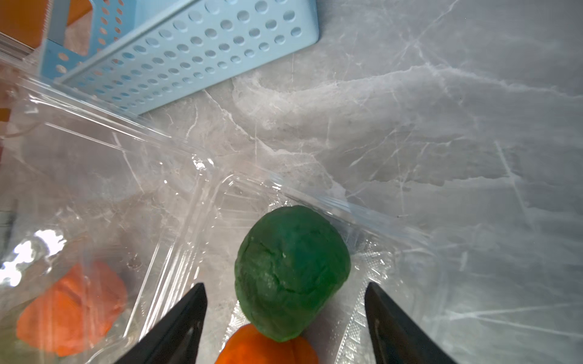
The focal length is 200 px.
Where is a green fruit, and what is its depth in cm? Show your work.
Location: (292, 264)
Endpoints: (245, 236), (325, 302)
Apparent span = √((325 − 245)² + (302 − 236)²) = 104 px
Actual span ≈ 5.1 cm
Depth = focal length × actual span ÷ apparent span = 200 × 5.1 ÷ 104 = 9.8 cm
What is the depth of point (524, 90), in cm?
12.4
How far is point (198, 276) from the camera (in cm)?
19.9
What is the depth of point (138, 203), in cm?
25.0
